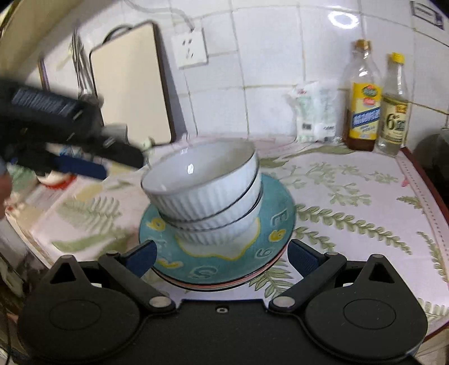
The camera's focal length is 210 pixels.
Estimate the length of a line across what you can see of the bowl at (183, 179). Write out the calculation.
Real span ≈ 10.6 cm
Edges: (151, 202), (256, 155)
Apparent span = √((256 − 151)² + (202 − 155)²) = 115 px
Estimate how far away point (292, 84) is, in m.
0.43
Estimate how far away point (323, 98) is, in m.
0.40
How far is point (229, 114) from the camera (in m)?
0.53
